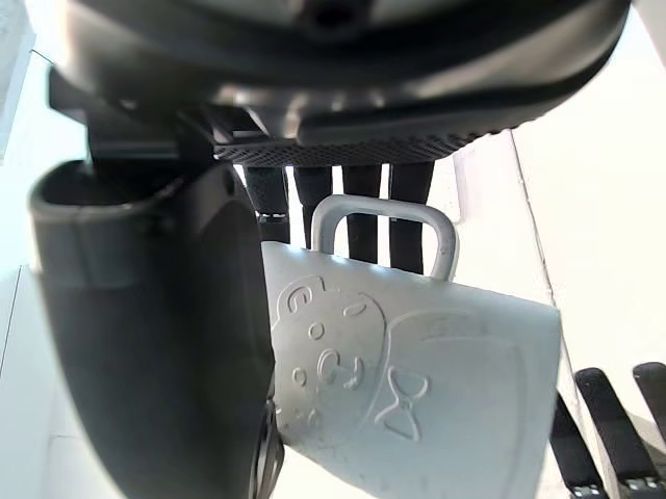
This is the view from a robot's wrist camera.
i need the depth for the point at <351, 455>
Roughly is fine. 7 centimeters
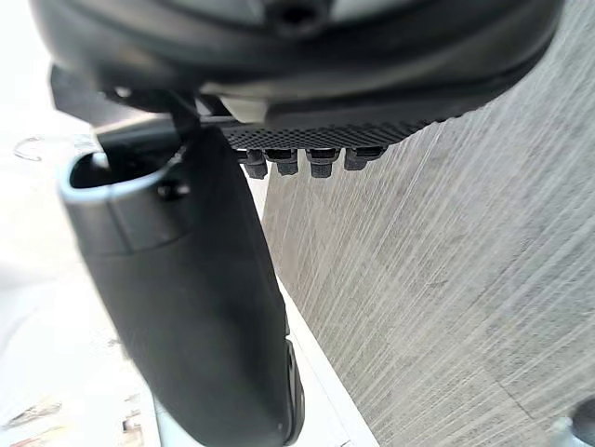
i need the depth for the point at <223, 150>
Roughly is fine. 6 centimeters
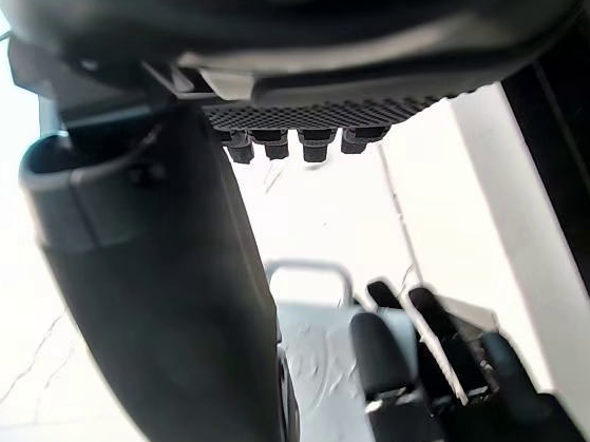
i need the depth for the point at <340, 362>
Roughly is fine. 16 centimeters
